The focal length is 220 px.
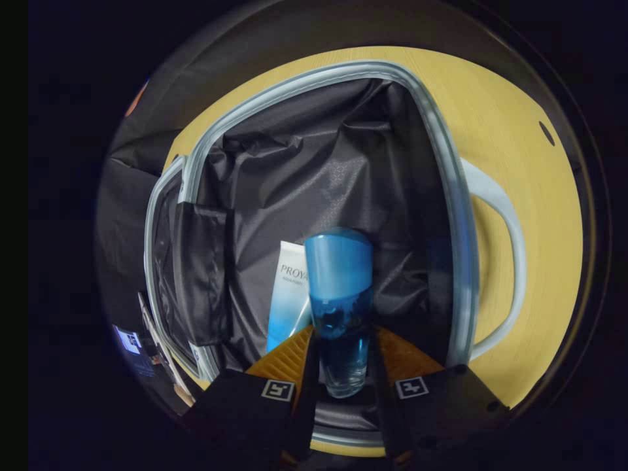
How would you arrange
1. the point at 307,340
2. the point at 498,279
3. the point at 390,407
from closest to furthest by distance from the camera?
the point at 390,407
the point at 307,340
the point at 498,279

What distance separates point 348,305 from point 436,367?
2.48 inches

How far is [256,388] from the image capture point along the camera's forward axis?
5.8cm

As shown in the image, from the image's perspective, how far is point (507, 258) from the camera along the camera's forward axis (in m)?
0.149

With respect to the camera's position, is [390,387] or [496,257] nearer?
[390,387]

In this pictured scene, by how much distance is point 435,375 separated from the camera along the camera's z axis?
0.056 metres

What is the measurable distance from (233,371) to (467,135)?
0.301 meters

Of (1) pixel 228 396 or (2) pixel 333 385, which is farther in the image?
(2) pixel 333 385

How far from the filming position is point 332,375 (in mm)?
114

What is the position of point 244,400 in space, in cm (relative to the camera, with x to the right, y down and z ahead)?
(-2.7, 6.3, 5.0)

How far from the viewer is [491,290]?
155 millimetres

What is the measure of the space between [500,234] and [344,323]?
0.604 feet

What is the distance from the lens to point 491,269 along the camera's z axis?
158 millimetres

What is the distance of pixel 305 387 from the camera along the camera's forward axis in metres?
0.065

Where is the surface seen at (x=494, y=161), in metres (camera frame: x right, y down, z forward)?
(0.186, -0.097, 0.157)

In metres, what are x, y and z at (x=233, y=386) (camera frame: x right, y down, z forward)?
(-0.033, 0.063, 0.058)

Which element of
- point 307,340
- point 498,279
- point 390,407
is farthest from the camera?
point 498,279

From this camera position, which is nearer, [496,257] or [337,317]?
[337,317]

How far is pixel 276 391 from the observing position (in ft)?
0.187

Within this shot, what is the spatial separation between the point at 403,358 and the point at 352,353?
40 mm

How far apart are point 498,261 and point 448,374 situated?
17.0cm

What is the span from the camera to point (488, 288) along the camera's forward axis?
158 mm
